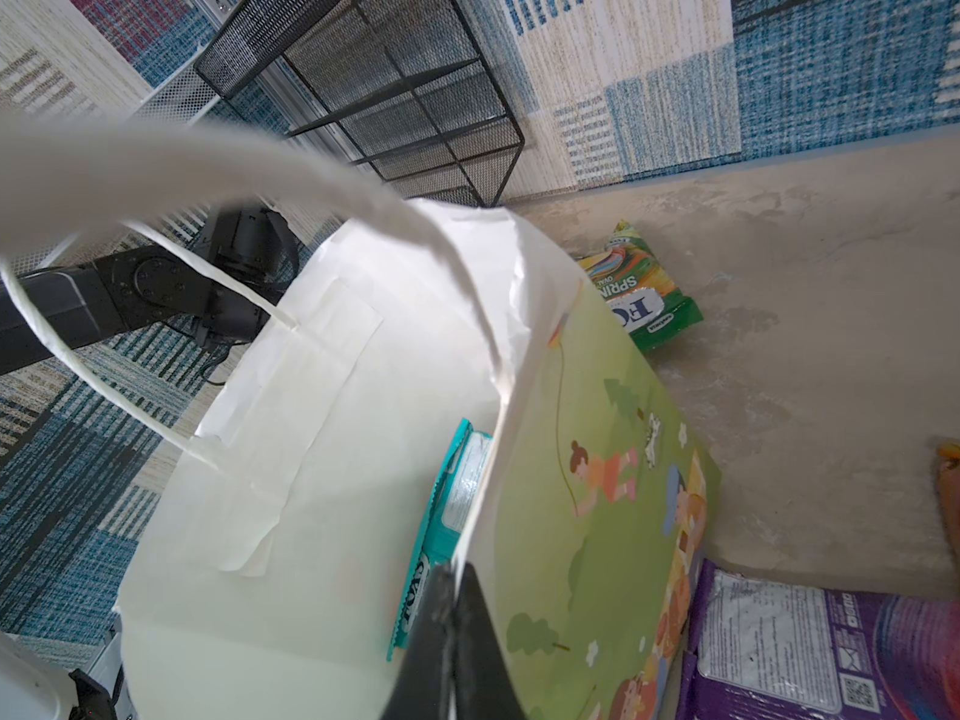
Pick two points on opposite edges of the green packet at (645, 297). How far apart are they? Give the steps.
Real size ≈ 10.8 cm
Opposite edges: (606, 245), (674, 335)
Size in the image = √((674 - 606)² + (335 - 245)²) = 113 px
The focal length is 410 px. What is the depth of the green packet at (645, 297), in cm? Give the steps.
Depth = focal length · real size / size in the image = 410 · 10.8 / 113 = 39.2 cm
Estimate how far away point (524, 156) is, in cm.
60.4
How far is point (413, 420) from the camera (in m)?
0.26
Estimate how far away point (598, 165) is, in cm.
55.7
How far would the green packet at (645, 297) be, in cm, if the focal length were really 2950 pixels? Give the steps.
Depth = focal length · real size / size in the image = 2950 · 10.8 / 113 = 281.9 cm
